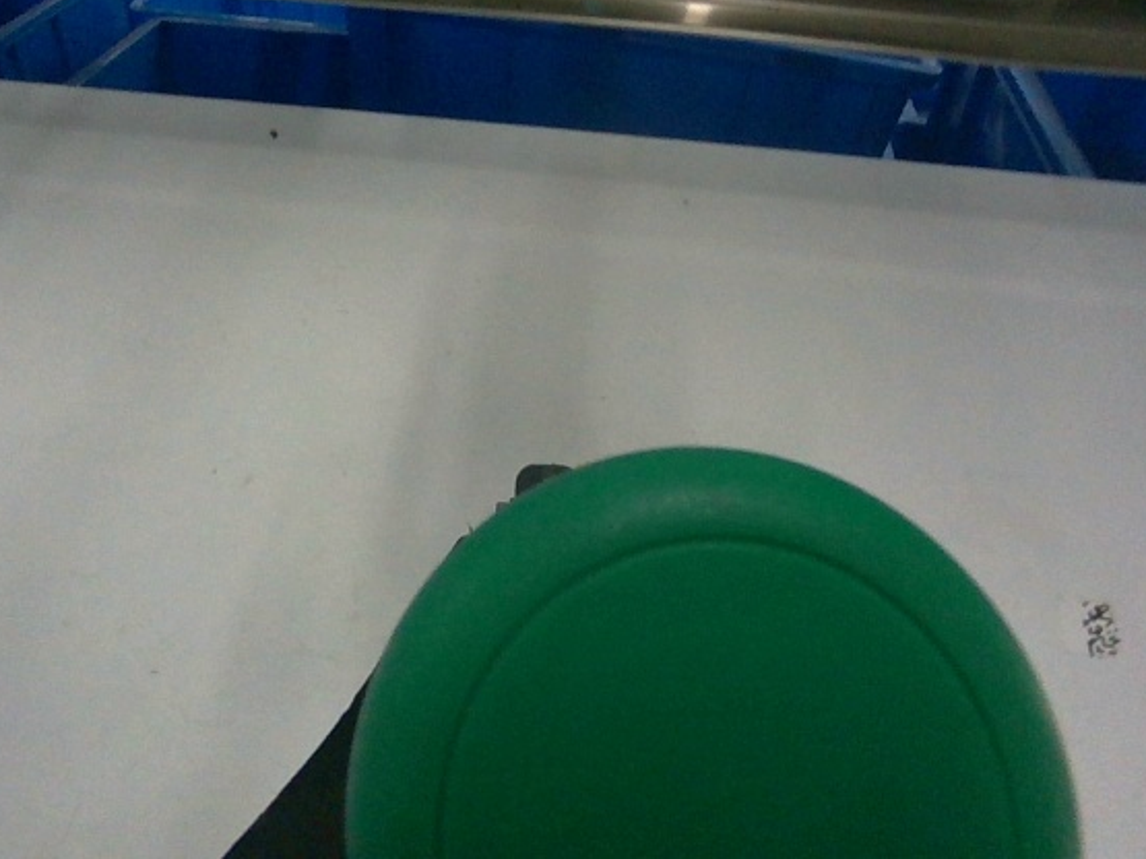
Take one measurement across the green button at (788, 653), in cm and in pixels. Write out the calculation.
Actual size ≈ 5.5 cm
Edges: (385, 653), (1025, 653)
Size in pixels = 1025 - 385 = 640 px
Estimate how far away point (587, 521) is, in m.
0.069
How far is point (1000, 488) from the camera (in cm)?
30.4
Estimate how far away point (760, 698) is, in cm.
6.4
